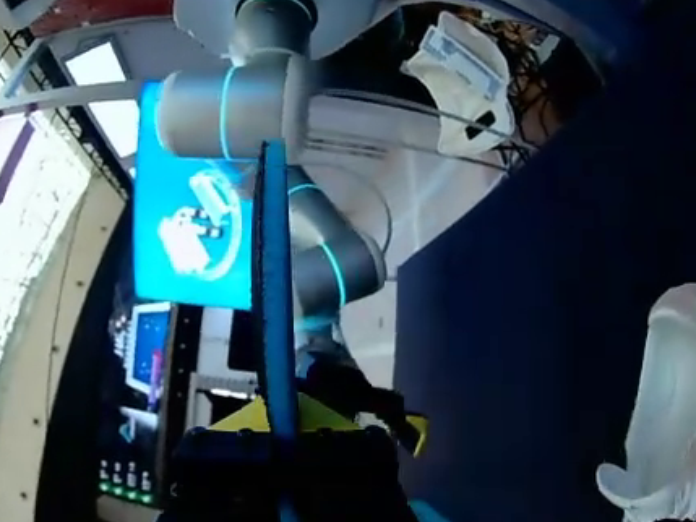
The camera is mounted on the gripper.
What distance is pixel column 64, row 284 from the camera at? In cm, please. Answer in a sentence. Seen from the camera, pixel column 64, row 284 lies at a depth of 459.6 cm.
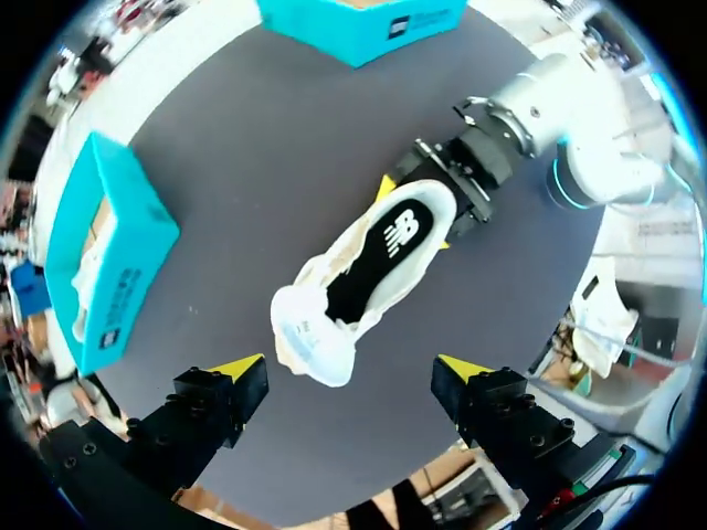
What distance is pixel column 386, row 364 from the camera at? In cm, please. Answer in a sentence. Seen from the camera, pixel column 386, row 364 lies at a depth of 33.2 cm.
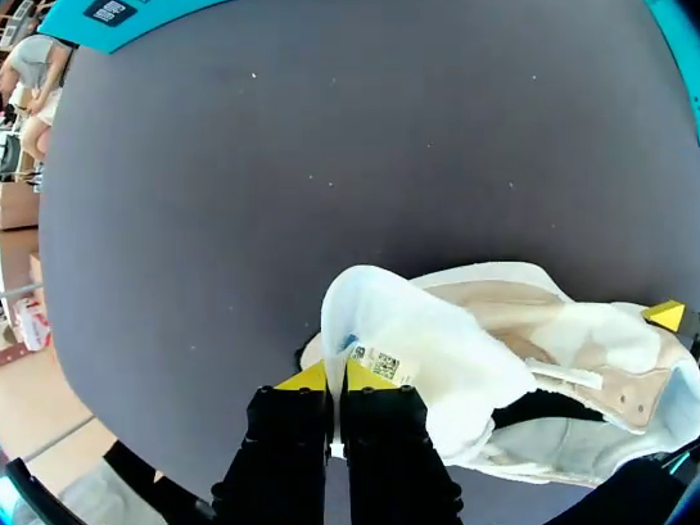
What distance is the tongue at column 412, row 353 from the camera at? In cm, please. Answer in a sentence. Seen from the camera, the tongue at column 412, row 353 lies at a depth of 11.0 cm.
